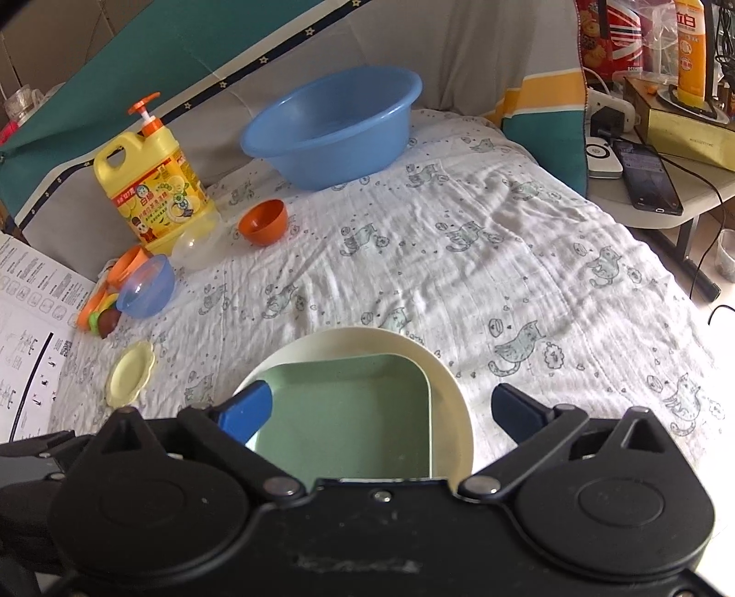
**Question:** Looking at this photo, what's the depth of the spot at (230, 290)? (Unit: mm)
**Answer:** Maybe 371 mm.

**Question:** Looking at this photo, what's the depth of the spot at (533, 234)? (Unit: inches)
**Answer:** About 11.0 in from the camera.

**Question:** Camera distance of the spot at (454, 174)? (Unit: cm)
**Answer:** Somewhere near 38.5 cm.

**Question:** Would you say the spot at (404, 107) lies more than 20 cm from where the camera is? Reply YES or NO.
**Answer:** YES

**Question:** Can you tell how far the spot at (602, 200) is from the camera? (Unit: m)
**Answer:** Around 0.357 m.

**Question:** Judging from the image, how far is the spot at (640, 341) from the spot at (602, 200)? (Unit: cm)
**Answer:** Just about 25.3 cm.

